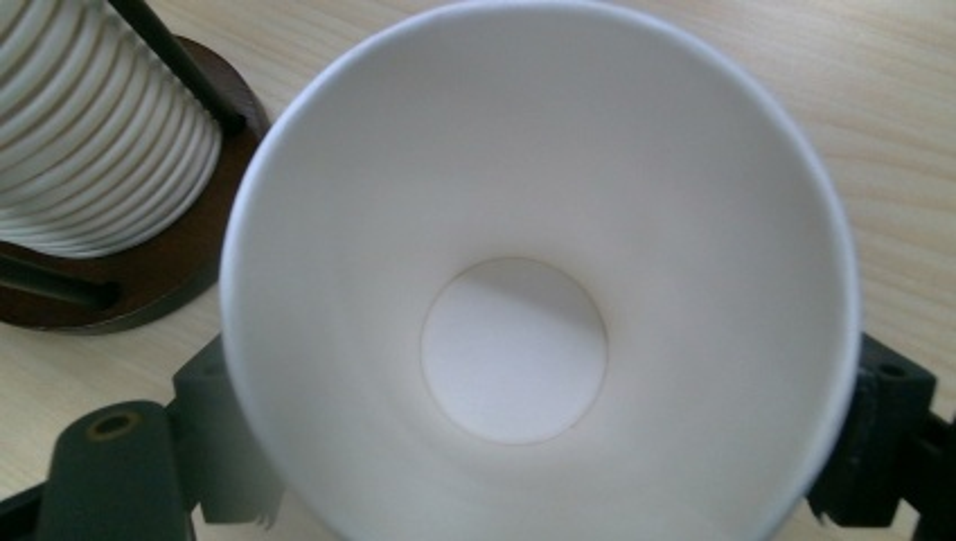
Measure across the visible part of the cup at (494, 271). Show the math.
Real size ~ 7.0 cm
Opposite edges: (224, 271), (855, 271)
Size in pixels = 855 - 224 = 631 px
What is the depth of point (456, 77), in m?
0.085
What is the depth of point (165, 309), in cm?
14.8
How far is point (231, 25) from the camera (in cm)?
18.4
